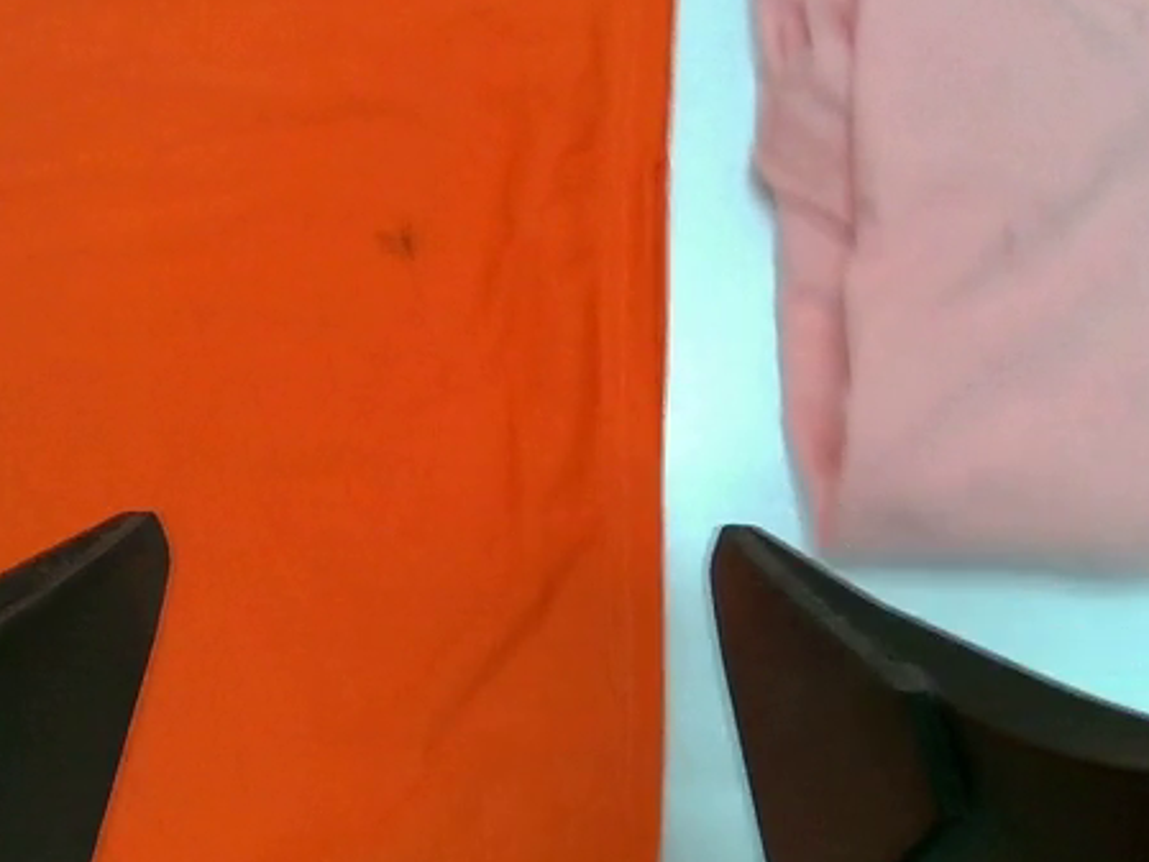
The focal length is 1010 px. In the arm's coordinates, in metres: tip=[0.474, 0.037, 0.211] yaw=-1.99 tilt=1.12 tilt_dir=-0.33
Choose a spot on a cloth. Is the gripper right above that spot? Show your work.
Cloth: pixel (1030, 67)
Going straight down, the gripper lands at: (554, 616)
Gap right in the image: about 0.153 m
Gap up in the image: about 0.166 m
Image right, in the arm's axes = (cos(yaw), sin(yaw)) = (cos(-1.99), sin(-1.99)) = (-0.407, -0.913)
Image up, in the arm's axes = (-sin(yaw), cos(yaw)) = (0.913, -0.407)
Move = gap right * image right + gap up * image up = 0.153 * (-0.407, -0.913) + 0.166 * (0.913, -0.407) = (0.089, -0.207) m
New position = tip + move = (0.474, 0.037) + (0.089, -0.207) = (0.563, -0.170) m
Length of the move = sqrt(0.089^2 + (-0.207)^2) = 0.225 m
Lined up (within 0.02 m)? 0.225 >= 0.02, so no
